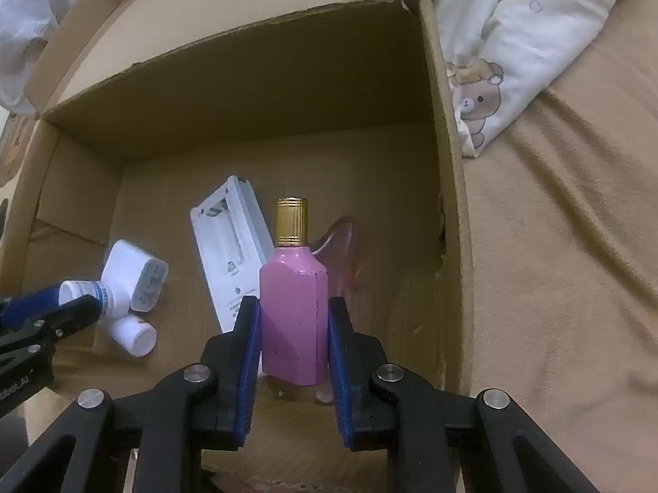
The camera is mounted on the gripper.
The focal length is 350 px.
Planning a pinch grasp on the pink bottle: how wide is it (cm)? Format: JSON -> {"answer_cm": 2.2}
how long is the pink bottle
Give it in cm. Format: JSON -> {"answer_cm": 6.5}
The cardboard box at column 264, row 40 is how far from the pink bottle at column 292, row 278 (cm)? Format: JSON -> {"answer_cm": 11.6}
